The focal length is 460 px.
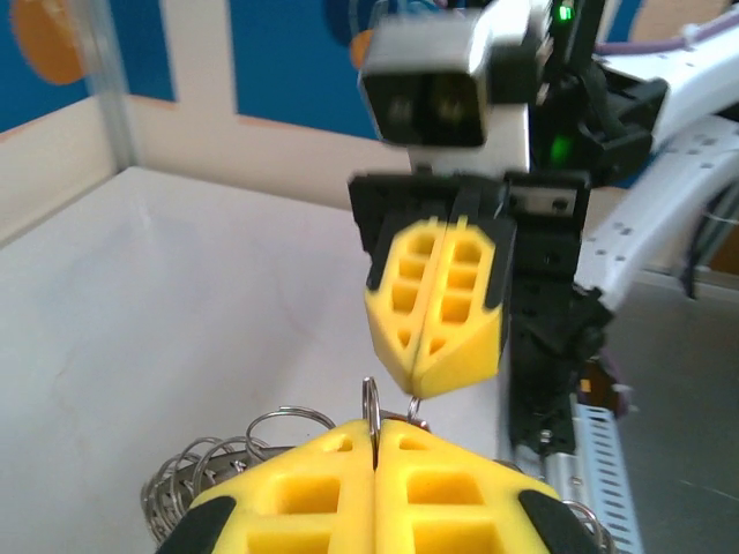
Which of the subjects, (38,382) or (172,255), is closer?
(38,382)

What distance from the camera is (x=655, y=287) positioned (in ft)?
2.359

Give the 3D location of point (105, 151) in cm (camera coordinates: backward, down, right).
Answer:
(-84.8, -23.5, -49.9)

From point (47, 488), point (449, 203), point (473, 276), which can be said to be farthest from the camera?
point (47, 488)

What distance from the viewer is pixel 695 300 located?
0.700 metres

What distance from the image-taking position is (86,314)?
0.561m

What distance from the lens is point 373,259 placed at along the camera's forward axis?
17.6 centimetres

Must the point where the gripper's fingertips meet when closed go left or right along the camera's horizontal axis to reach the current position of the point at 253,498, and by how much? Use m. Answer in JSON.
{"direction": "left", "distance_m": 0.018}

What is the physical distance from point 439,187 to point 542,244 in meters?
0.051

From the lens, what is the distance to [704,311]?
0.681m

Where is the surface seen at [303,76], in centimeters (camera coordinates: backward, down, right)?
(-71.9, -31.7, -10.7)

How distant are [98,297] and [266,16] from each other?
0.472m

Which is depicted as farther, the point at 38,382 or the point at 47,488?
the point at 38,382

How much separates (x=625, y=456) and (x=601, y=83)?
1.318 feet

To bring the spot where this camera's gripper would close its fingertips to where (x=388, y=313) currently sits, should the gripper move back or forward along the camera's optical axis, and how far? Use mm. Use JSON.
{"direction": "forward", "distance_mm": 69}

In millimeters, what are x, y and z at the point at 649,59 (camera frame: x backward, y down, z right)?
(-317, -153, 197)

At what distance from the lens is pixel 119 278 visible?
61.8 cm

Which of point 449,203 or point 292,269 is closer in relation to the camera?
point 449,203

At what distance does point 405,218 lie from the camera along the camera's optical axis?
184 millimetres

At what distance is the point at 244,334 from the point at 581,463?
1.325 ft

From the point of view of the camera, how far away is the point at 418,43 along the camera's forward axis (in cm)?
14.6

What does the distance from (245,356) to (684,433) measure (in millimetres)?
508

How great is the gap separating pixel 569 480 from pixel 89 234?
2.369 ft

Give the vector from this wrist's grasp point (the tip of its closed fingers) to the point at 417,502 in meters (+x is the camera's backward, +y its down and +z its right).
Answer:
(0.022, 0.001, 0.006)

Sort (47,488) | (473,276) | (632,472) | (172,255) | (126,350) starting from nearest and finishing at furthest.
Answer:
(473,276)
(47,488)
(632,472)
(126,350)
(172,255)

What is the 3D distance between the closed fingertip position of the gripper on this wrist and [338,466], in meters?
0.022

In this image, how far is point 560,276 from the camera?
0.655 ft
